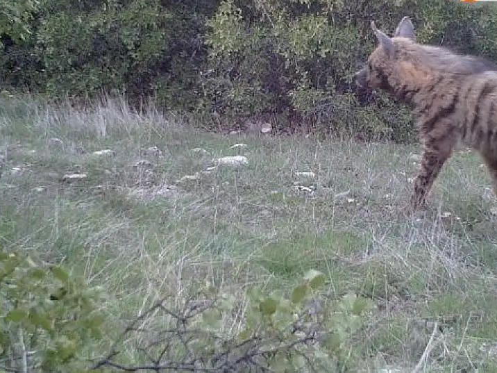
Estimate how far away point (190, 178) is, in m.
6.471
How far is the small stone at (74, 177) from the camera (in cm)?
635.9
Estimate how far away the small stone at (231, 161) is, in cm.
714.1
